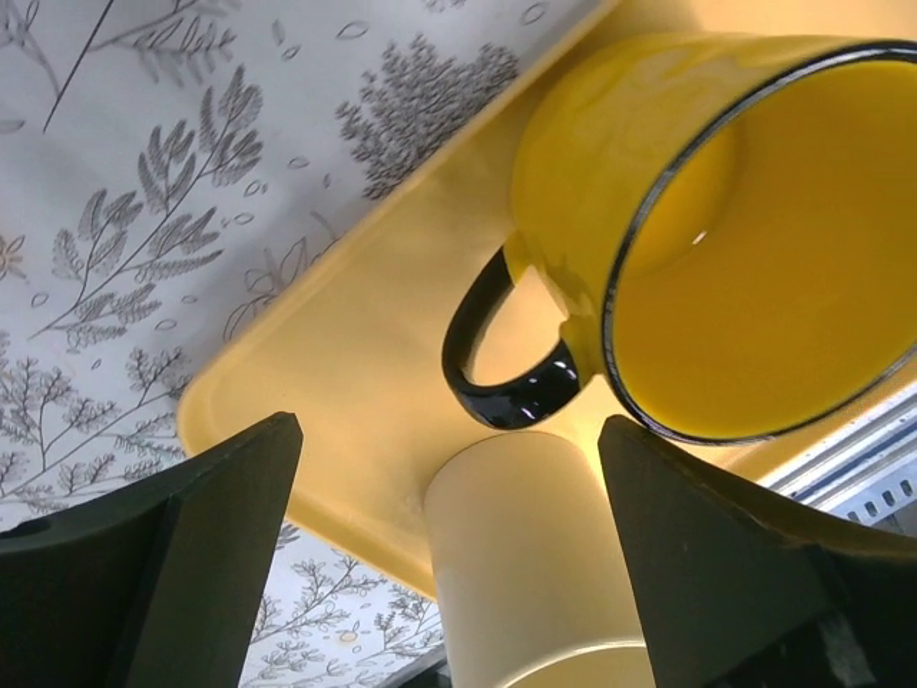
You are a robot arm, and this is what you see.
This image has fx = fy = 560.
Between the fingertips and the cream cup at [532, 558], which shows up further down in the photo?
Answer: the cream cup at [532, 558]
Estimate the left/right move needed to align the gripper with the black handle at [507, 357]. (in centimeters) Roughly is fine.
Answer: 2 cm right
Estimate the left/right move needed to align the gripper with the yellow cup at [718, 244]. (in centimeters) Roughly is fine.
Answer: 9 cm right
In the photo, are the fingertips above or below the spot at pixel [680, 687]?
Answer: above
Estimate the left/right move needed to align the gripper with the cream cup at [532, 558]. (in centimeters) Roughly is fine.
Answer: 3 cm right
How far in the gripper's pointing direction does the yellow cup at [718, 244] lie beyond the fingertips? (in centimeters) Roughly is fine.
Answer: 6 cm
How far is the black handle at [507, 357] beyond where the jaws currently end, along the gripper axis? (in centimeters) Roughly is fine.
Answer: 6 cm
